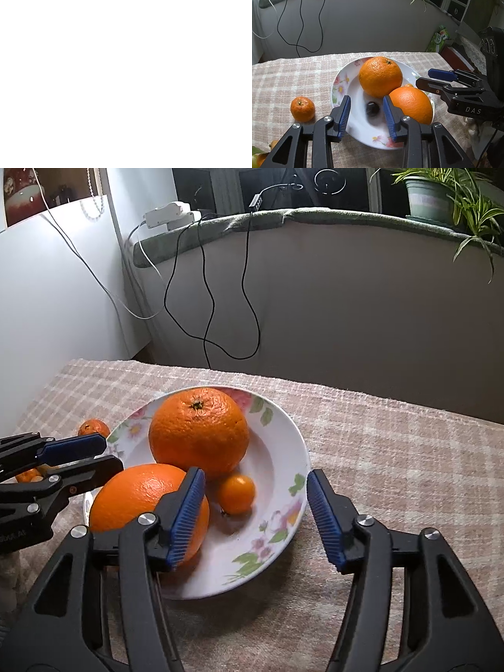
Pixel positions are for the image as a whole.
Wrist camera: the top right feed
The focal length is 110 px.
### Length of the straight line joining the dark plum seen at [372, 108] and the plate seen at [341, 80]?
~6.7 cm

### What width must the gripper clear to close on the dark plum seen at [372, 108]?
I'd say 2.1 cm.

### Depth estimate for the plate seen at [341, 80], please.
It's about 17.1 cm away.

